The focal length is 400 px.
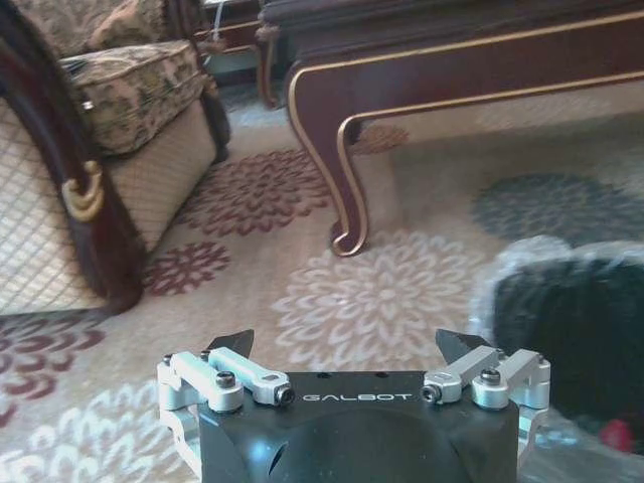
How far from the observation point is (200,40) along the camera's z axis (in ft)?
4.574

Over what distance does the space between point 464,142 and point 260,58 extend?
1105 mm

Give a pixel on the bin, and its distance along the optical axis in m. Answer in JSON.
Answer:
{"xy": [574, 322], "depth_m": 0.426}

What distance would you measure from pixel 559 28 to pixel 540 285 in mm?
468

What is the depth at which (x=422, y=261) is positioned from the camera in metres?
0.845

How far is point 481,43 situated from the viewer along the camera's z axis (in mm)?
640

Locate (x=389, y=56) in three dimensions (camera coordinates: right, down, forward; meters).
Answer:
(0.110, -0.316, 0.657)

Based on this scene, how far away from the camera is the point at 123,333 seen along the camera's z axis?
0.810 metres

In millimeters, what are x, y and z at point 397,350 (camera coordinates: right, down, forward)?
(124, 174, 664)

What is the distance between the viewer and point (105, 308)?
0.829 m

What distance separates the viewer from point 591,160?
3.528ft

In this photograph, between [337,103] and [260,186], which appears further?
[260,186]

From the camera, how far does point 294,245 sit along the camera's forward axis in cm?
97.7

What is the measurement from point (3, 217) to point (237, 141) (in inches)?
43.50

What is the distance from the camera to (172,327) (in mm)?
803

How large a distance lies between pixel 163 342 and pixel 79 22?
107.2 centimetres

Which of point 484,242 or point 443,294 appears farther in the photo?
point 484,242

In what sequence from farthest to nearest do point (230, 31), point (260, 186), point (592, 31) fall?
point (230, 31) > point (260, 186) > point (592, 31)
